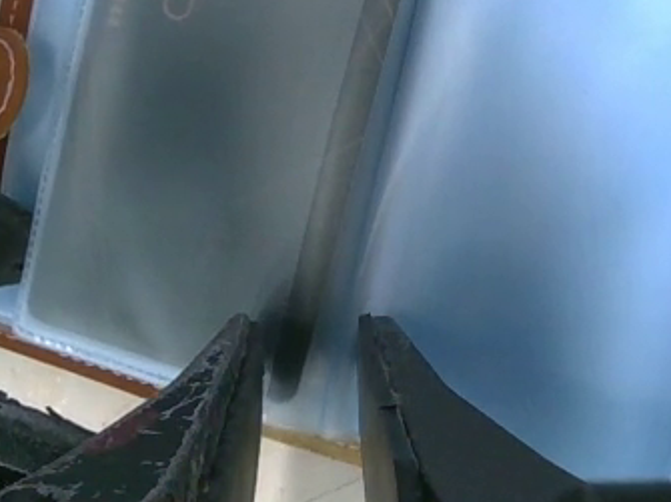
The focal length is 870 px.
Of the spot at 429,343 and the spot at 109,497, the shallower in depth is the spot at 109,497.
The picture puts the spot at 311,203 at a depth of 148 mm.
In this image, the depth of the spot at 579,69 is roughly 139 mm.
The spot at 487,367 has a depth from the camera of 147 mm.
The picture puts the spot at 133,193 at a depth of 155 mm.
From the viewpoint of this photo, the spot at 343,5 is 144 mm away.
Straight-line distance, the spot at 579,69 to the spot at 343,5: 40 mm.
